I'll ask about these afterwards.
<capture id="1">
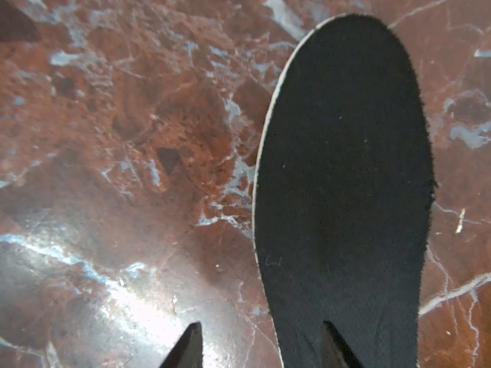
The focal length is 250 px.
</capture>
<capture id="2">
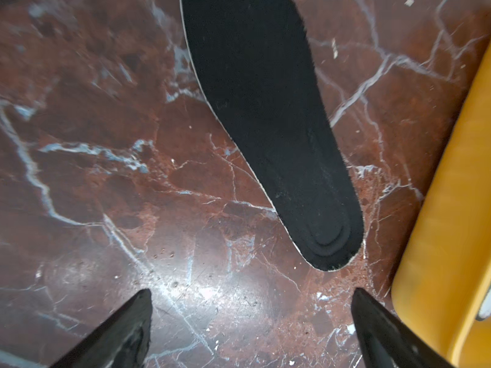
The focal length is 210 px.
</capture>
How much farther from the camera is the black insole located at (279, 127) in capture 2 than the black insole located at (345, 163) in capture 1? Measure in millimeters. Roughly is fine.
44 mm.
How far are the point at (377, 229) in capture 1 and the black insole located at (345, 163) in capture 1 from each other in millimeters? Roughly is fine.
32 mm.
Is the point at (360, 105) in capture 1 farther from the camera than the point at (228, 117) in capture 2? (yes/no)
No.
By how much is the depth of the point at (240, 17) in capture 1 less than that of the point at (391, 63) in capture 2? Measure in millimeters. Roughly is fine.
77 mm.
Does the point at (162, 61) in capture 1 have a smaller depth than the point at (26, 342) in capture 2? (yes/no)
Yes.
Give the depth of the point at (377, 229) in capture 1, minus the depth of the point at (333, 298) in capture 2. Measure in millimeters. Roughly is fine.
-97 mm.
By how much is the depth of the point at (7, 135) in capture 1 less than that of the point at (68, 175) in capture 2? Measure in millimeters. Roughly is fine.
33 mm.
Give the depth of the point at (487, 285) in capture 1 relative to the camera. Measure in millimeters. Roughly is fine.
130 mm.
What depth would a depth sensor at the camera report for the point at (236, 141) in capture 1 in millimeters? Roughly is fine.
100 mm.
